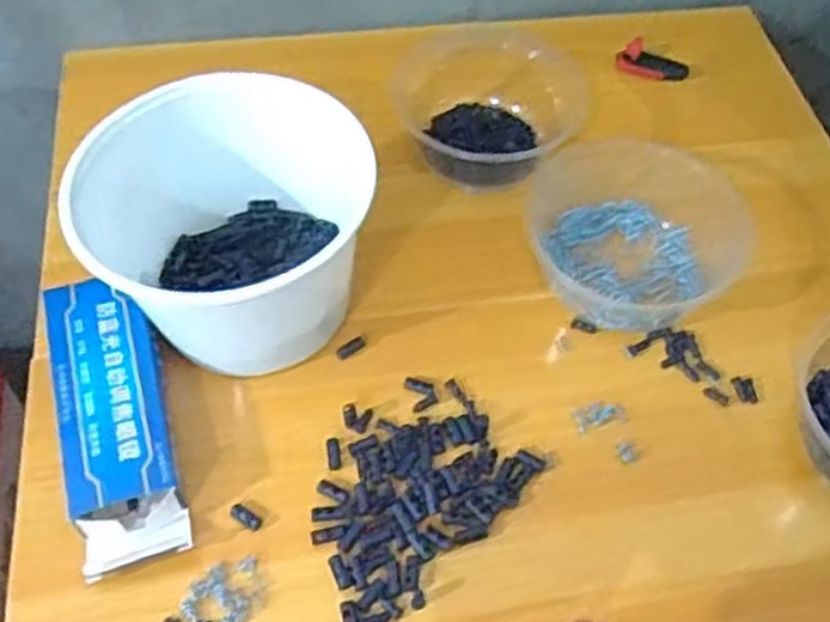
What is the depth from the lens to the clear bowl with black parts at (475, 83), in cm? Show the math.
Edge pixels: (395, 102), (591, 102)
Actual size across the line of sight ≈ 14.5 cm
Apparent size = 591 - 395 = 196 px
Focal length ≈ 880 px
Distance = focal length × actual size / apparent size = 880 × 14.5 / 196 = 65.1 cm
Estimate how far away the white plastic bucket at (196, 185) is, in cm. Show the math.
Edge pixels: (56, 205), (370, 205)
Actual size across the line of sight ≈ 18.7 cm
Apparent size = 370 - 56 = 314 px
Distance = focal length × actual size / apparent size = 880 × 18.7 / 314 = 52.4 cm
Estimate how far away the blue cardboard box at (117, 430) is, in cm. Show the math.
Edge pixels: (84, 280), (137, 563)
Actual size across the line of sight ≈ 16.3 cm
Apparent size = √((137 - 84)² + (563 - 280)²) = 288 px
Distance = focal length × actual size / apparent size = 880 × 16.3 / 288 = 49.8 cm
